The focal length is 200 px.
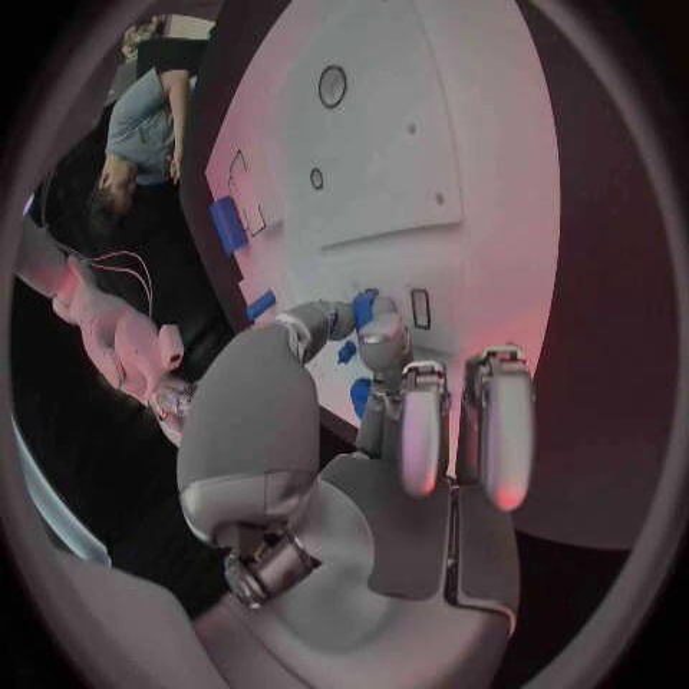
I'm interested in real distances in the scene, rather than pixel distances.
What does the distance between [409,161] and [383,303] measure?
0.072 metres

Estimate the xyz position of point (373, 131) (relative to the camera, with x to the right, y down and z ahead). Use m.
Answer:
(0.014, -0.092, 0.080)

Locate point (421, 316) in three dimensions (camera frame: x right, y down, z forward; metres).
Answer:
(0.049, -0.015, 0.124)

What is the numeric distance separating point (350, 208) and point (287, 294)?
0.415 feet

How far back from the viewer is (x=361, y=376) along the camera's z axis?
21.8 cm

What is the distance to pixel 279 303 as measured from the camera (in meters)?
0.238

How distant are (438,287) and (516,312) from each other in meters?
0.049

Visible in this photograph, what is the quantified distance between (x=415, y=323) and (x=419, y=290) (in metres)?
0.020

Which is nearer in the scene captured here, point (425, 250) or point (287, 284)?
point (425, 250)

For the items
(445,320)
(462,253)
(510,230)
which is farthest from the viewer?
(445,320)

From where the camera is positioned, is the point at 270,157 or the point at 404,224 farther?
the point at 270,157

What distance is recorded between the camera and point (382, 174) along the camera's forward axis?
0.091 metres

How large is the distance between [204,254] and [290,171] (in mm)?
372

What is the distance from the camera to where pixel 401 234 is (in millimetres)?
109

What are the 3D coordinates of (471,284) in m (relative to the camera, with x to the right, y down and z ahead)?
(0.071, -0.028, 0.097)

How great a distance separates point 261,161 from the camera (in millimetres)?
134

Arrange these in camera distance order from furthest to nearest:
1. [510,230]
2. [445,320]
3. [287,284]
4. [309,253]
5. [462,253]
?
1. [287,284]
2. [309,253]
3. [445,320]
4. [462,253]
5. [510,230]

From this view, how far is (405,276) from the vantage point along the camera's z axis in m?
0.119

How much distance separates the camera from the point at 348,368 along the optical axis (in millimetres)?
226

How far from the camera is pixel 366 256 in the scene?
0.428 ft

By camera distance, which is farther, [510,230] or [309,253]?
[309,253]

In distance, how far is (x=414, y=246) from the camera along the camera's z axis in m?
0.107

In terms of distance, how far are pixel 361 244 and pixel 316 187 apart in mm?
47
